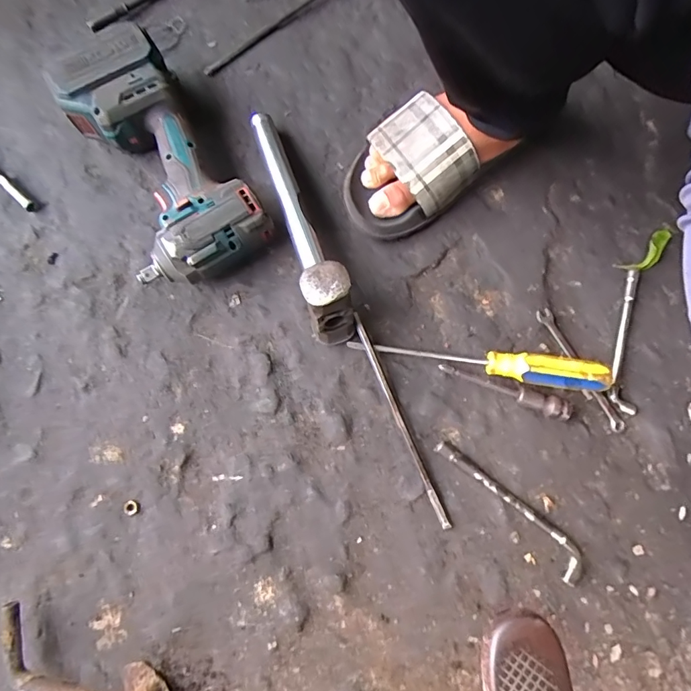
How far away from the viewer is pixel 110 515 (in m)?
0.438

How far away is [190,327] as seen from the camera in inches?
19.04

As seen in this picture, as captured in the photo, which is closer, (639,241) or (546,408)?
(546,408)

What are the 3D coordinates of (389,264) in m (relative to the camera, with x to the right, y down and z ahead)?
(0.047, -0.087, 0.496)

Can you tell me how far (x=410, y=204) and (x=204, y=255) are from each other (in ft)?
0.712

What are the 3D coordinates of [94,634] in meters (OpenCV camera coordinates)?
(-0.224, 0.258, 0.413)

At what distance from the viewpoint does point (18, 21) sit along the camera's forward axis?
55.8 centimetres

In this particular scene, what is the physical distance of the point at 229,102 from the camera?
53.4 centimetres

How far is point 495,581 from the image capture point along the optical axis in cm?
43.0

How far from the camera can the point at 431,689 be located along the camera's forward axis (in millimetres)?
415

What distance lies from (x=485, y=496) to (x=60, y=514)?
0.405 metres

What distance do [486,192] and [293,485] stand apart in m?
0.380

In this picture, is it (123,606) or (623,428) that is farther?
(623,428)

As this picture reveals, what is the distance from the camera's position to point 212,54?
544 millimetres

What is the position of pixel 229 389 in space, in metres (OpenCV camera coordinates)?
(-0.117, 0.044, 0.468)

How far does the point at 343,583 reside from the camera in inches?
16.87

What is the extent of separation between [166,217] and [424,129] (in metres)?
0.270

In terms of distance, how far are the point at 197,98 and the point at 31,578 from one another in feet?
1.664

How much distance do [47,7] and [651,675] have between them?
0.969 metres

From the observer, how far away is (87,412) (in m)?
0.456
